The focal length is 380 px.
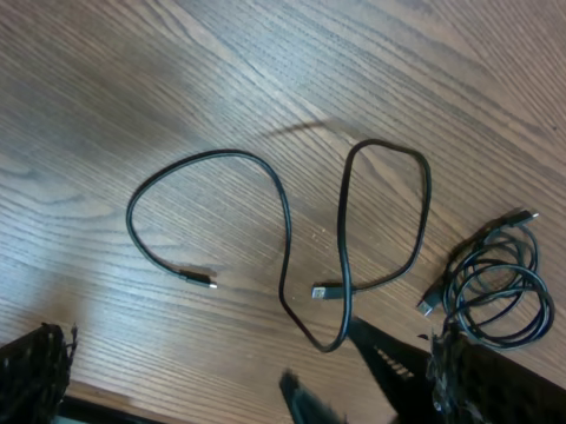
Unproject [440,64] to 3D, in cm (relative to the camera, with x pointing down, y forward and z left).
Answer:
(-12.8, 34.1, -13.6)

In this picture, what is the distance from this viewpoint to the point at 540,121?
395 mm

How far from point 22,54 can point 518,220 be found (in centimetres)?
47.9

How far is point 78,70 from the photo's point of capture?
264 mm

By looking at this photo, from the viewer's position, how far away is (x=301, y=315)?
41.2 centimetres

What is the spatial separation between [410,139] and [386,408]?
36.1cm

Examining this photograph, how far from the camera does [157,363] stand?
0.39 m

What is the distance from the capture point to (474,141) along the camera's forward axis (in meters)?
0.38

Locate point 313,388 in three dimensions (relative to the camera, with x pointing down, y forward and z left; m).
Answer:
(0.212, 0.462, -0.035)

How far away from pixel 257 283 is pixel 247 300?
0.89 inches

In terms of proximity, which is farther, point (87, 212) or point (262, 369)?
point (262, 369)

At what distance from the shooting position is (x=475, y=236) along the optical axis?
43.3 centimetres

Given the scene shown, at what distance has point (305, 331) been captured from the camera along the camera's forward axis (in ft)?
1.38

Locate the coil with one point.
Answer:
(497, 289)

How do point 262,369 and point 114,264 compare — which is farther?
point 262,369

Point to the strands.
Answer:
(287, 224)

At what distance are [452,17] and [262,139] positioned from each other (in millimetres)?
188

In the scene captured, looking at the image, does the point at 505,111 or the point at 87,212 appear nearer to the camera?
the point at 87,212

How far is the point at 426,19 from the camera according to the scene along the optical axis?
32.2 centimetres
